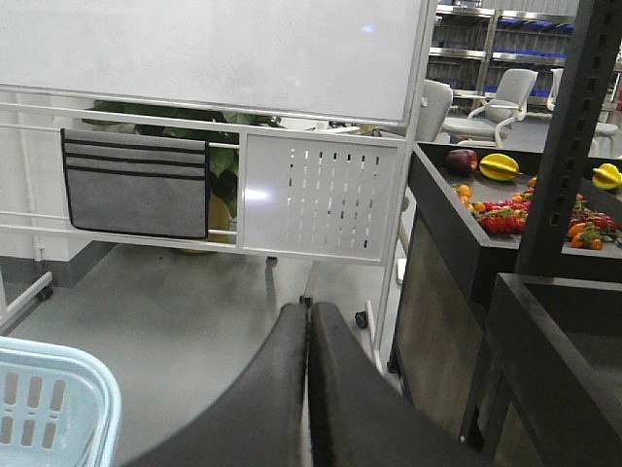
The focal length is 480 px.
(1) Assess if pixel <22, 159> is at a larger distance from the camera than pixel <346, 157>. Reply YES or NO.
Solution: YES.
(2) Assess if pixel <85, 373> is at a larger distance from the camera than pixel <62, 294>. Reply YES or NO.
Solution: NO.
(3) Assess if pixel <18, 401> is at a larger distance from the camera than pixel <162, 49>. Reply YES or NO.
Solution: NO.
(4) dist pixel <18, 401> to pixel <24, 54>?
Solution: Approx. 3.9 feet.
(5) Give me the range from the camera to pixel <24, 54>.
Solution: Approx. 4.2 feet.
